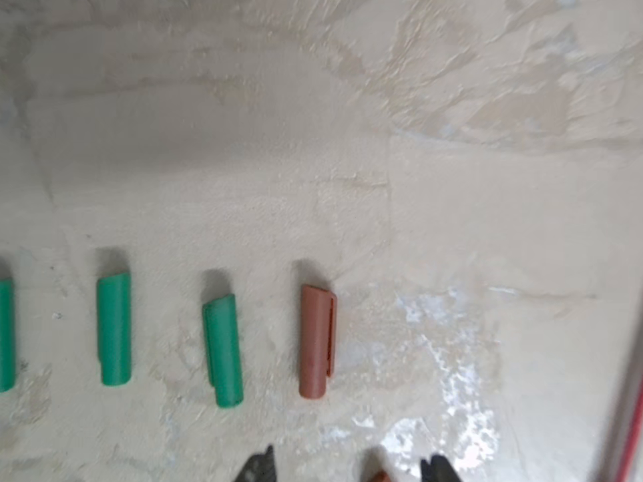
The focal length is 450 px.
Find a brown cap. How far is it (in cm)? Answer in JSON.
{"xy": [316, 299], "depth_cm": 17.5}
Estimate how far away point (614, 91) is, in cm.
17.9
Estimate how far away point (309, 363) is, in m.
0.176
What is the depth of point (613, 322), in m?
0.183
